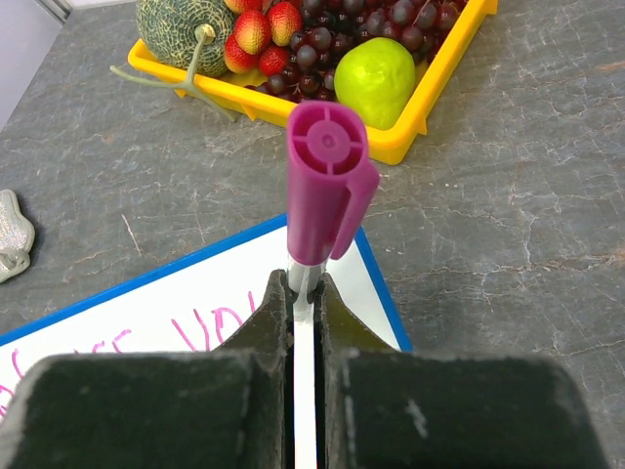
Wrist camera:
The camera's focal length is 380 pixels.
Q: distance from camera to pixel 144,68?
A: about 44.5 cm
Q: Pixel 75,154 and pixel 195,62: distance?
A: about 26.3 cm
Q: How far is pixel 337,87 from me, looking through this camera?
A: about 35.3 cm
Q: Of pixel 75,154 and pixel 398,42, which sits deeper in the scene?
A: pixel 75,154
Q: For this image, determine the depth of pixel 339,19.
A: about 39.0 cm
